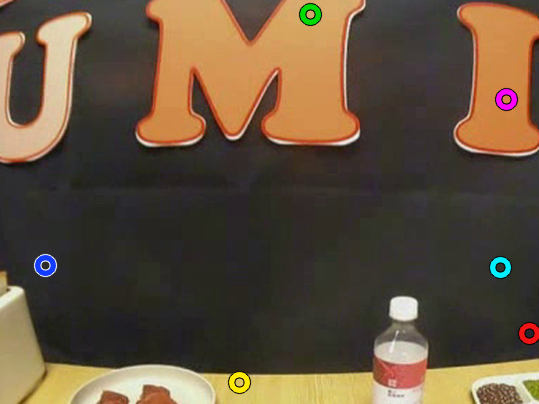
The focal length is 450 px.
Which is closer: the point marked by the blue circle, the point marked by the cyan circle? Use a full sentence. Of the point marked by the blue circle and the point marked by the cyan circle, the one in front from the camera's view is the point marked by the cyan circle.
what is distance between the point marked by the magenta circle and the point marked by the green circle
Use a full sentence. As the crow flies, the point marked by the magenta circle to the point marked by the green circle is 335 mm.
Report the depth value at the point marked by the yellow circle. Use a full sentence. In this image, the depth of the point marked by the yellow circle is roughly 590 mm.
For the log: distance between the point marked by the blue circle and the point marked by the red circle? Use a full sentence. The vector from the point marked by the blue circle to the point marked by the red circle has a length of 836 mm.
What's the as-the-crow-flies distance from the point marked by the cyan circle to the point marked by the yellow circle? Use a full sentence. The distance separating the point marked by the cyan circle and the point marked by the yellow circle is roughly 442 mm.
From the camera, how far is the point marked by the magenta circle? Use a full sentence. The distance between the lens and the point marked by the magenta circle is 621 mm.
